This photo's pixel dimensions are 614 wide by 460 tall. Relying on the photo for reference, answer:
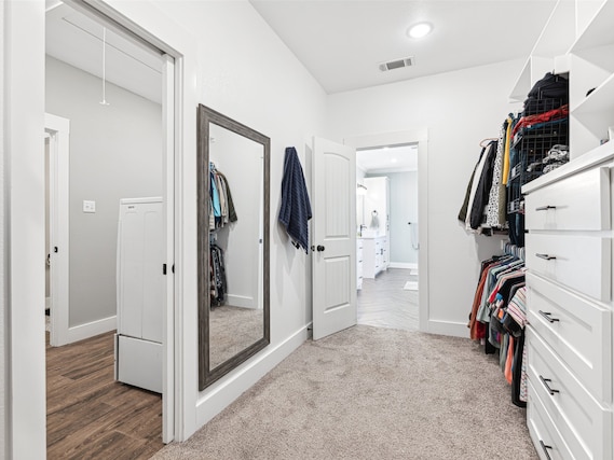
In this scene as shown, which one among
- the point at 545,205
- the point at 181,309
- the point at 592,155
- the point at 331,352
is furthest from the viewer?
the point at 331,352

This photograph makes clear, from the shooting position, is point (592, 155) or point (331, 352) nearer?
point (592, 155)

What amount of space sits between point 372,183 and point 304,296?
211 inches

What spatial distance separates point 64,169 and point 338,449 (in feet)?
10.8

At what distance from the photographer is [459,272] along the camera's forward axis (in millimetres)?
3198

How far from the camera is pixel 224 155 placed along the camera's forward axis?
2003mm

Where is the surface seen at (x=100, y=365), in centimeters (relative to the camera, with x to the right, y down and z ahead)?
(-164, 108, 251)

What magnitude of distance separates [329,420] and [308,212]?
164 cm

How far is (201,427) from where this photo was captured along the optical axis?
172 centimetres

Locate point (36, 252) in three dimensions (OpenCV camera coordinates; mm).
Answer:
(-913, 77, 1068)

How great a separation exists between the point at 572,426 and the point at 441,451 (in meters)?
0.67

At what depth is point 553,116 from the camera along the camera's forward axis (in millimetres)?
1626

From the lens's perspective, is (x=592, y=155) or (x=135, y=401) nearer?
(x=592, y=155)

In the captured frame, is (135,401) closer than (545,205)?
No

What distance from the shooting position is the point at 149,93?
3.63m

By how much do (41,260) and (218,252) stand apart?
1.01 metres

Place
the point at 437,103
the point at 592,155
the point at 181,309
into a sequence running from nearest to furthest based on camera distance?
the point at 592,155 < the point at 181,309 < the point at 437,103

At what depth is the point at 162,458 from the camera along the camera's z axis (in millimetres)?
1482

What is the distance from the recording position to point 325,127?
3719 mm

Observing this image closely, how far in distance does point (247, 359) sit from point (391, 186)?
7127 millimetres

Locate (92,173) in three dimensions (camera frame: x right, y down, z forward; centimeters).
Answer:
(-221, -58, 325)

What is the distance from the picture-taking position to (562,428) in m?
1.13

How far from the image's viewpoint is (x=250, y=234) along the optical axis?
7.60ft
